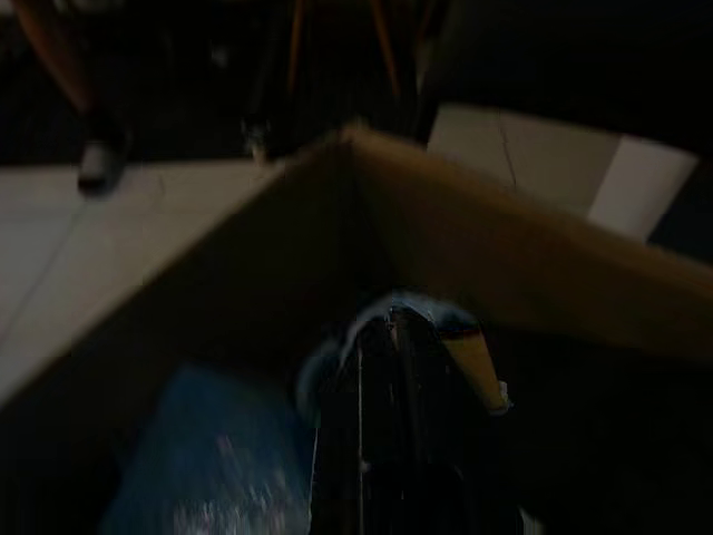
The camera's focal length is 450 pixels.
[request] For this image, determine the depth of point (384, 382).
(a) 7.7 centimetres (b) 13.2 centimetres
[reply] (a) 7.7 centimetres
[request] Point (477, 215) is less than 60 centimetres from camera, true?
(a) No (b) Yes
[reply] (b) Yes
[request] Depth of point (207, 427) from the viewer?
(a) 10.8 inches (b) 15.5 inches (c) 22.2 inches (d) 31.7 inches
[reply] (a) 10.8 inches
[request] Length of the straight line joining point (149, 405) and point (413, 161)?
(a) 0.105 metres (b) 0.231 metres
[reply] (b) 0.231 metres
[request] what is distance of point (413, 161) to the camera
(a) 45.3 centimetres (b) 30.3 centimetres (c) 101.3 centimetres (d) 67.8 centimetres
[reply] (b) 30.3 centimetres
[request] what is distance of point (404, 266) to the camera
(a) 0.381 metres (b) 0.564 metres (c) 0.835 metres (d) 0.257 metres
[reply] (a) 0.381 metres
